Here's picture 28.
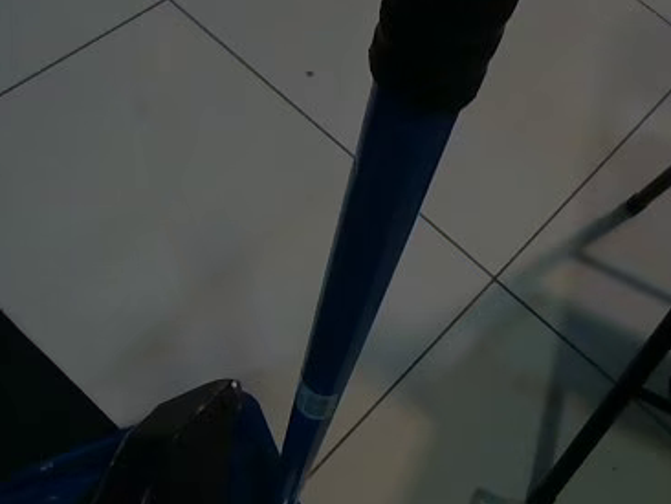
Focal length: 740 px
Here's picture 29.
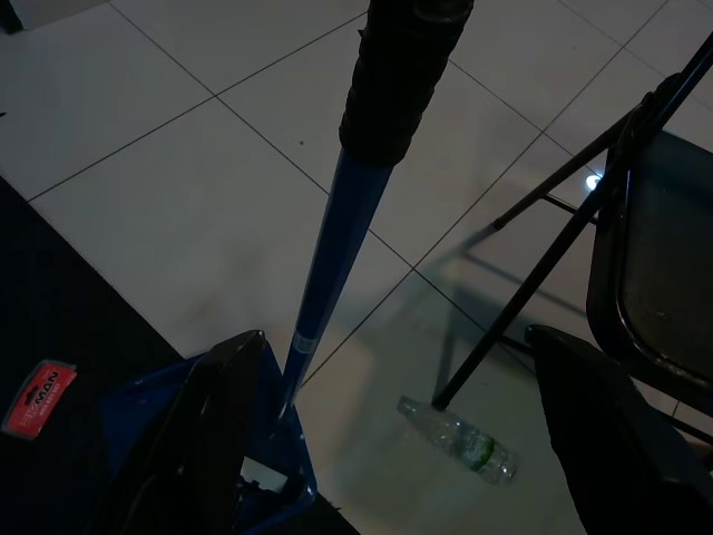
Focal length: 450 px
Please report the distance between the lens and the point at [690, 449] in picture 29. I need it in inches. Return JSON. {"result_in": 2.6}
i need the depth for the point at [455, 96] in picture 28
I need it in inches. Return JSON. {"result_in": 3.1}
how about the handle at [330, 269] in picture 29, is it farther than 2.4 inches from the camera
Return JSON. {"result": true}
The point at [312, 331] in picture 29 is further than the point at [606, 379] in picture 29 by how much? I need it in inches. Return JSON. {"result_in": 2.5}
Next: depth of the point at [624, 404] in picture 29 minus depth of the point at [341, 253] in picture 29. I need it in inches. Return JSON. {"result_in": -1.2}
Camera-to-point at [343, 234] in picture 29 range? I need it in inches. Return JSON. {"result_in": 3.9}
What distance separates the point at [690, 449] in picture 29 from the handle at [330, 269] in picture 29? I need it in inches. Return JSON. {"result_in": 2.9}
